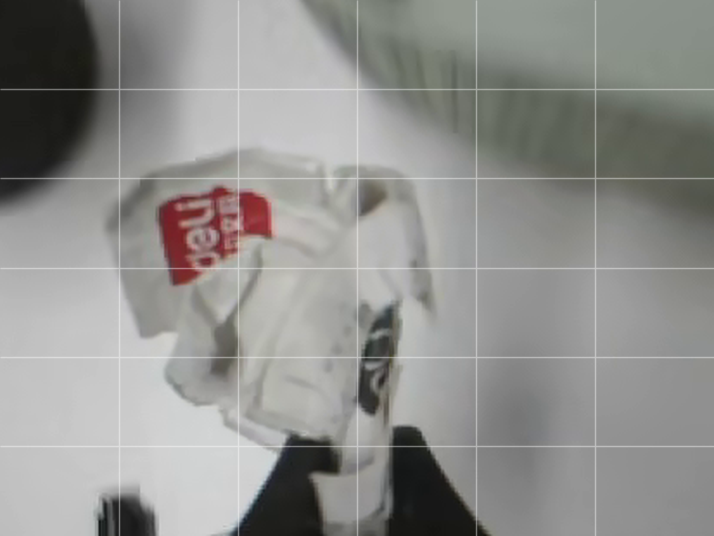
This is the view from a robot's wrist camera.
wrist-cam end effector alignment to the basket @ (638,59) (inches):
2.9 right, 1.8 up
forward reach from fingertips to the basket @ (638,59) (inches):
4.7
